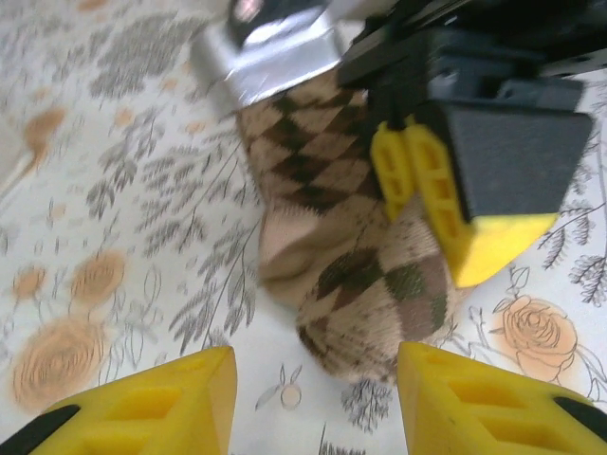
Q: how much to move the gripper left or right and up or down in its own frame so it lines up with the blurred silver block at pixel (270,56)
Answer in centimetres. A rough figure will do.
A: Left by 1 cm, then up by 7 cm.
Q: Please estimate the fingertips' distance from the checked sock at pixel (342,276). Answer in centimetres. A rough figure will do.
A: Approximately 6 cm.
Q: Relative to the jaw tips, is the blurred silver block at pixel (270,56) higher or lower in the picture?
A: Higher.
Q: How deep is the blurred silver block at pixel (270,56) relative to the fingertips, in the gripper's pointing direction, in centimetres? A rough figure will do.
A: Approximately 4 cm.
